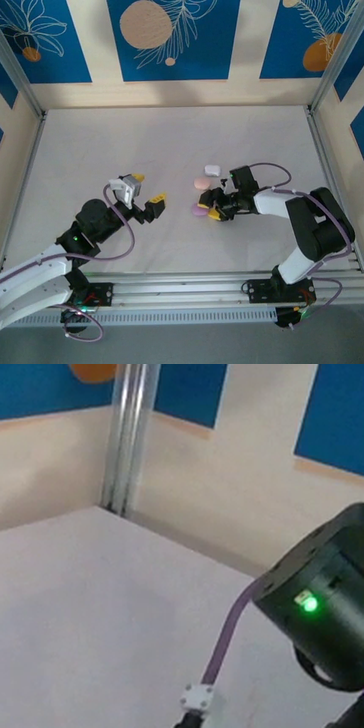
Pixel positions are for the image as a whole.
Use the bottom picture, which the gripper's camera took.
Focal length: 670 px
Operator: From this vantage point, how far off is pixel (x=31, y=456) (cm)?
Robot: About 82.4 cm.
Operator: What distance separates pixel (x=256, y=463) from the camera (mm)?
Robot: About 850 mm.
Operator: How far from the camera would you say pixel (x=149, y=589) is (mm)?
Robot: About 714 mm.
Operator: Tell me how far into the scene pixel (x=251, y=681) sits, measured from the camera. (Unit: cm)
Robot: About 59.0 cm.
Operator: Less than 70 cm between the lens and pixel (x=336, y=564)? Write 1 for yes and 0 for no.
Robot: 1
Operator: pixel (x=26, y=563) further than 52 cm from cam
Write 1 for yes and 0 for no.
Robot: 1
